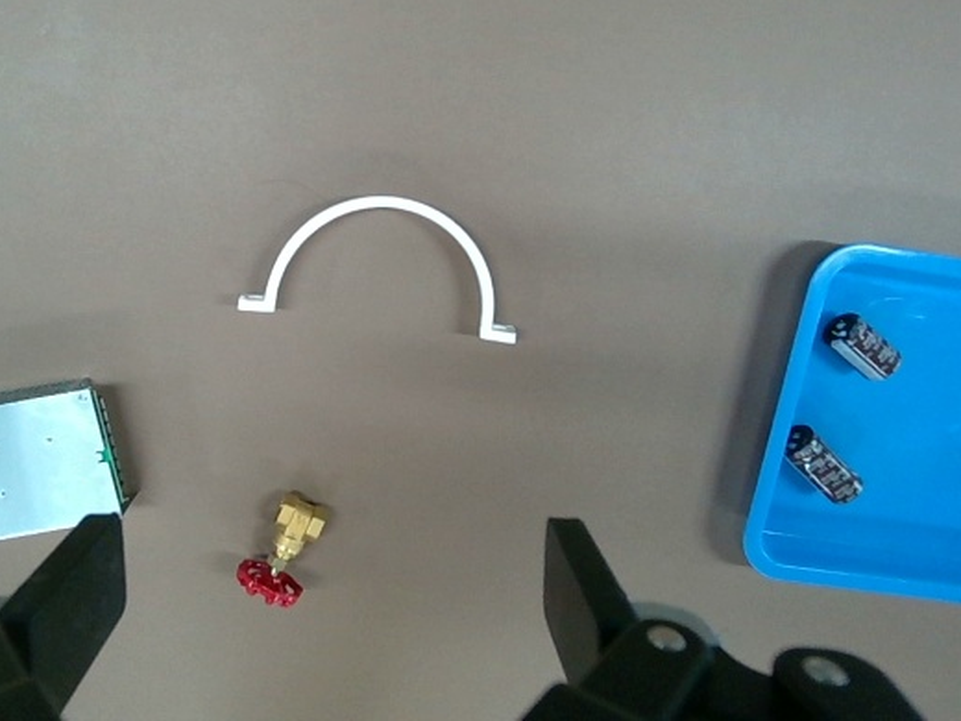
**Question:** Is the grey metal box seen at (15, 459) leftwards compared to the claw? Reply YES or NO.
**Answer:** YES

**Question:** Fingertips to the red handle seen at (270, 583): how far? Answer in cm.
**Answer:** about 40.2 cm

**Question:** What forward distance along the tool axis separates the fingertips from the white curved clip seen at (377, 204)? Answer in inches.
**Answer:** about 13.3 in

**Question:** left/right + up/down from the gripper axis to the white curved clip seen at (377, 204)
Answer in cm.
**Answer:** right by 0.9 cm / up by 8.9 cm

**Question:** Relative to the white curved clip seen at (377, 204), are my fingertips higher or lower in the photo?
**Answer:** lower

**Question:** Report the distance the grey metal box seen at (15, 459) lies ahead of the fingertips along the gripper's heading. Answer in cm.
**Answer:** about 32.6 cm

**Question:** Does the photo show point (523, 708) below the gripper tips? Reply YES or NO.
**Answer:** YES

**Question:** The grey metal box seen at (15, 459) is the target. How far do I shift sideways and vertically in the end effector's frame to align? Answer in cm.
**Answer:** left by 24.4 cm / down by 8.8 cm

